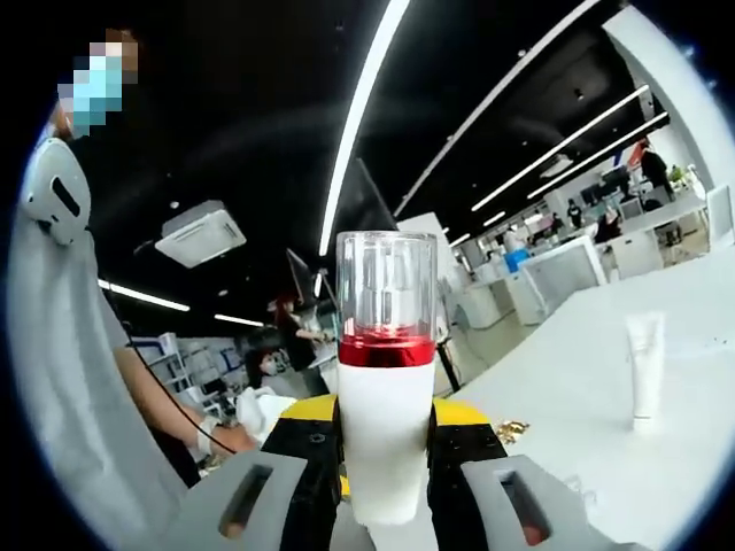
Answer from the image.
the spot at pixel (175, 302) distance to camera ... 322 cm.
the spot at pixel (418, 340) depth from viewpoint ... 9 cm.
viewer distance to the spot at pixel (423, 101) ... 200 cm.
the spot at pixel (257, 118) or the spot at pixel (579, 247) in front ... The spot at pixel (579, 247).
